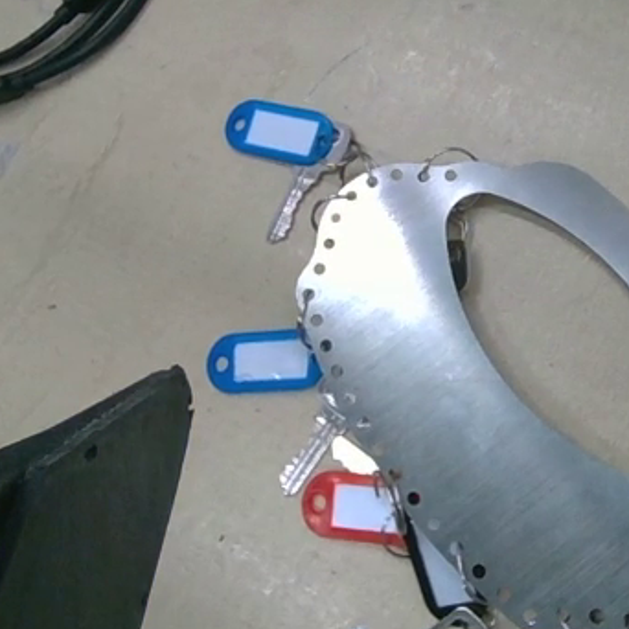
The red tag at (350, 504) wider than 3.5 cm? no
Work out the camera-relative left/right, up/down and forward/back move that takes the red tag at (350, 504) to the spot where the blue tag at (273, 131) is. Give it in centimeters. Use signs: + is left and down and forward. 3.5, -13.2, 4.3
